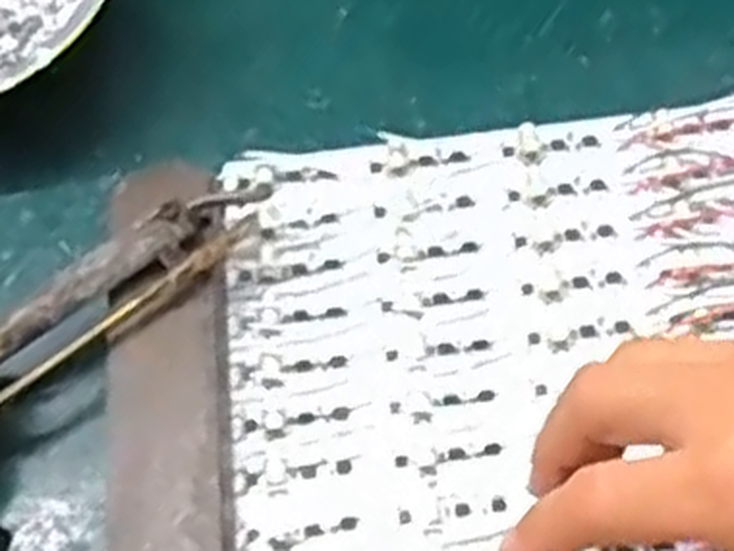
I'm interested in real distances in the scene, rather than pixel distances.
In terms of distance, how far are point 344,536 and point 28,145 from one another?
187 mm

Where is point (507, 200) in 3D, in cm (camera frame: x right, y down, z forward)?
(4.8, -2.6, 40.8)

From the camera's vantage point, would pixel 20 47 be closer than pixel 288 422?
No

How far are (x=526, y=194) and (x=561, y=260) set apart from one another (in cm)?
2.8

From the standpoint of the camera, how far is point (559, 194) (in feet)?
1.33

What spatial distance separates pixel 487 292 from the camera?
39.3 cm

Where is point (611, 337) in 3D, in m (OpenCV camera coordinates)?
(0.079, 0.020, 0.379)

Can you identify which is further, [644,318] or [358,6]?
[358,6]

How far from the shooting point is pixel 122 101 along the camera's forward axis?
446mm

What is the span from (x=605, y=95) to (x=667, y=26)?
0.04 metres

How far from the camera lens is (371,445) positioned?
0.37 meters

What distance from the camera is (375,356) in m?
0.39

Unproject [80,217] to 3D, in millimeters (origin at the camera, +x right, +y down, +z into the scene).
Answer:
(-99, -20, 432)

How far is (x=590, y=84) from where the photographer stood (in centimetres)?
42.9

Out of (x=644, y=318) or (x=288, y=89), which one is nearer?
(x=644, y=318)

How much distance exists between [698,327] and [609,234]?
0.147 feet

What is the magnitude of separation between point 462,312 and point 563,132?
78mm

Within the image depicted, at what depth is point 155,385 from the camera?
1.233 feet

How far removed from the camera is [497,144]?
1.371 feet

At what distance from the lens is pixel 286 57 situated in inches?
17.64

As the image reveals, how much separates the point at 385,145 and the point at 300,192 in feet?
0.11
